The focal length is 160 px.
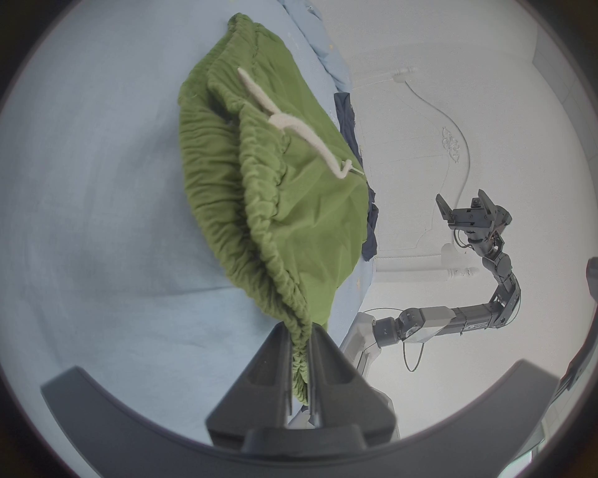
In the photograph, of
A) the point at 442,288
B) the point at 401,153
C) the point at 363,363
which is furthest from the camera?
the point at 401,153

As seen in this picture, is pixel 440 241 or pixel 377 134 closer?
pixel 440 241

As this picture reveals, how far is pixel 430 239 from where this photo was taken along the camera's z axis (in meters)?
0.695

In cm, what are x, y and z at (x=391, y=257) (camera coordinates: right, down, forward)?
(49.9, 9.5, 79.7)

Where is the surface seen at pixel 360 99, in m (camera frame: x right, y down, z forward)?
(0.430, -0.974, 0.864)

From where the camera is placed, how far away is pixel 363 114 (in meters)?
0.862

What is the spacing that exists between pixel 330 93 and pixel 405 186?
613mm

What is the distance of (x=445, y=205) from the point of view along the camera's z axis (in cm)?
31.6

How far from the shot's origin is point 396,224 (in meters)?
0.784

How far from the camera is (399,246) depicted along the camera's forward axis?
2.555 feet

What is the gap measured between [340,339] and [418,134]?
1.087 metres

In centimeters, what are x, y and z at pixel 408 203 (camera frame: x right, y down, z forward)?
(58.4, -19.3, 75.0)

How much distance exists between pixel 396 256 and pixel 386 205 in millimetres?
279

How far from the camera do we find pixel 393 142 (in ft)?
2.550

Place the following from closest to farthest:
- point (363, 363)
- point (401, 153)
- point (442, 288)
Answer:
point (363, 363), point (442, 288), point (401, 153)

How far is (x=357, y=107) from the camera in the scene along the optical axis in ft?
2.890

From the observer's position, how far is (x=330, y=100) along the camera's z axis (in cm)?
40.1

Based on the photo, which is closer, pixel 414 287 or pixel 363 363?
pixel 363 363

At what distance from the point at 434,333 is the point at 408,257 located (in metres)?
0.518

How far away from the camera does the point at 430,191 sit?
2.254ft

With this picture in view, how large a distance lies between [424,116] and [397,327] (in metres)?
1.131

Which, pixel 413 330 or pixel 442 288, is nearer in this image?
pixel 413 330

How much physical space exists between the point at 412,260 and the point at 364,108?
100.9 centimetres
